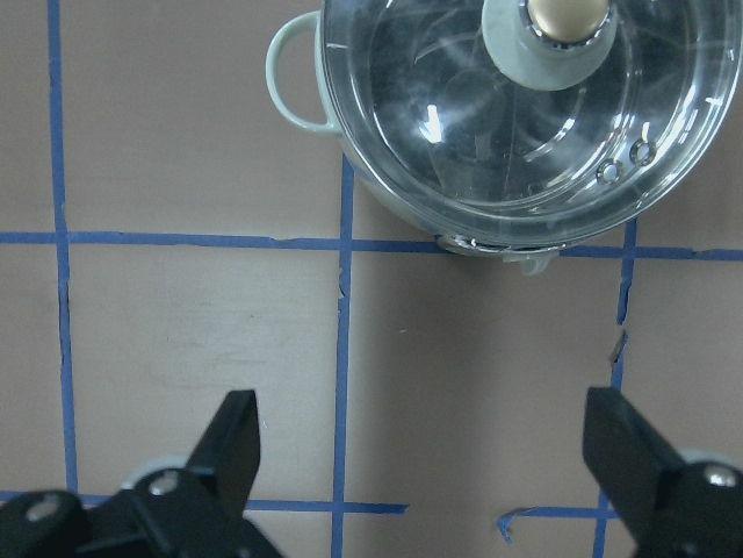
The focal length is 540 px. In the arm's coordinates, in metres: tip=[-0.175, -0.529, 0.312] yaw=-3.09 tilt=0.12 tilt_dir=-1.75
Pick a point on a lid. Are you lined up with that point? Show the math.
Lid: pixel (546, 80)
Spot straight below the gripper: (393, 290)
Gap right in the picture ~ 0.075 m
Gap up in the picture ~ 0.127 m
Picture right, in the arm's axes = (cos(yaw), sin(yaw)) = (cos(-3.09), sin(-3.09)) = (-0.999, -0.052)
Picture up, in the arm's axes = (-sin(yaw), cos(yaw)) = (0.052, -0.999)
Move = gap right * picture right + gap up * picture up = 0.075 * (-0.999, -0.052) + 0.127 * (0.052, -0.999) = (-0.068, -0.131) m
New position = tip + move = (-0.175, -0.529) + (-0.068, -0.131) = (-0.243, -0.660) m
Length of the move = sqrt((-0.068)**2 + (-0.131)**2) = 0.148 m
Lined up (within 0.02 m)? 0.148 >= 0.02, so no
